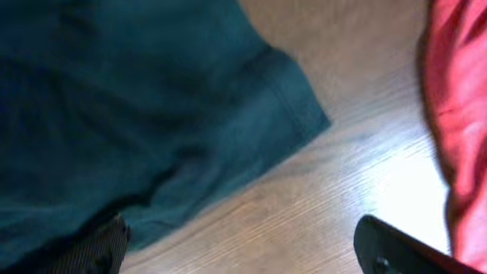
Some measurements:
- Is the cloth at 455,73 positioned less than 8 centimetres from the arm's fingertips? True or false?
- False
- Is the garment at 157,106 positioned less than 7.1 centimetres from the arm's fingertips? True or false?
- False
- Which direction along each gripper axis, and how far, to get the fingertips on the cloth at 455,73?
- 14.3 centimetres right; 4.1 centimetres up; 9.6 centimetres forward
